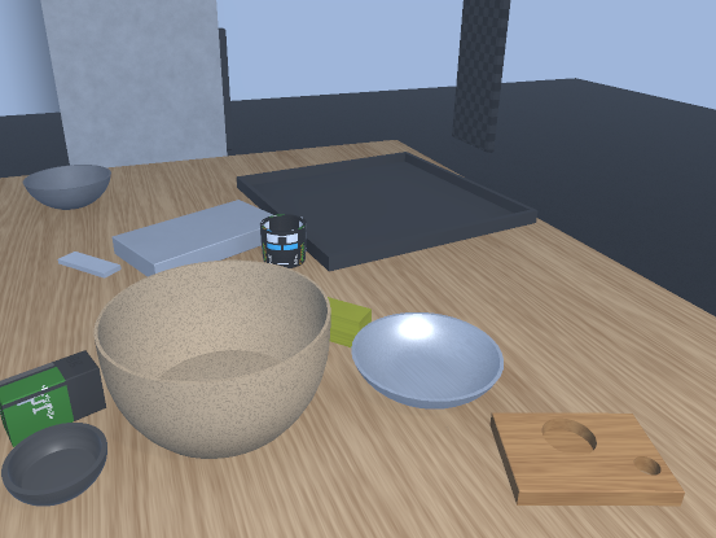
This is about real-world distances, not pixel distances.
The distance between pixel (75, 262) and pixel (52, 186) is 26 centimeters.
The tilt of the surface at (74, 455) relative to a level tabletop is 1°.
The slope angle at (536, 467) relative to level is 0°.
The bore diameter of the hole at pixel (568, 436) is 4 centimeters.
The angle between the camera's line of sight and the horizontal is 27°.
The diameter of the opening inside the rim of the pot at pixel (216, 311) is 16 centimeters.
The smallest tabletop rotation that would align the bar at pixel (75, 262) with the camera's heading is 64°.
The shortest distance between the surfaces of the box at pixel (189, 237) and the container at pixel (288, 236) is 2 centimeters.
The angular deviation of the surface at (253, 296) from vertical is 8°.
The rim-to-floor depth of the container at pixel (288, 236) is 4 centimeters.
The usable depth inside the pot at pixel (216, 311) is 8 centimeters.
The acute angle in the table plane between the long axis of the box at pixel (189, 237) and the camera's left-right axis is 46°.
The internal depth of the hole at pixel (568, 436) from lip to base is 1 centimeter.
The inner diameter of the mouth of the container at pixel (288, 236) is 5 centimeters.
